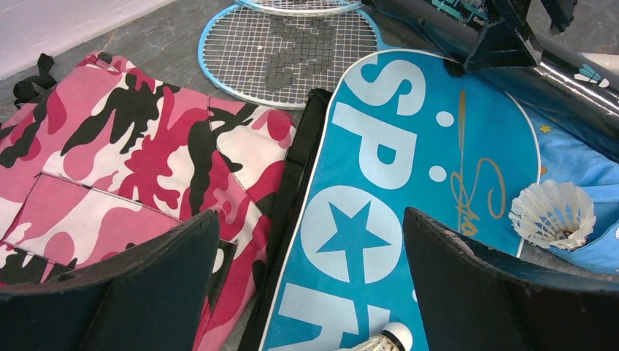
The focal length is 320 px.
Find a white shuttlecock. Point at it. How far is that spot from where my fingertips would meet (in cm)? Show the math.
Where the fingertips would meet: at (310, 216), depth ~ 14.9 cm
White shuttlecock: at (551, 215), depth ~ 29.5 cm
Ahead = object depth - fingertip depth = 29.5 - 14.9 = 14.6 cm
Right of the fingertips ~ 22.5 cm
Down from the fingertips ~ 1.8 cm
Straight-line distance = sqrt(ahead**2 + right**2 + down**2) = sqrt(14.6**2 + 22.5**2 + 1.8**2) = 26.9 cm
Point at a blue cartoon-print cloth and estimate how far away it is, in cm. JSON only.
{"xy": [577, 164], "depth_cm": 33.5}
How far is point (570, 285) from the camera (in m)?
0.06
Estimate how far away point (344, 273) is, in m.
0.29
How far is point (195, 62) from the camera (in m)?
0.41
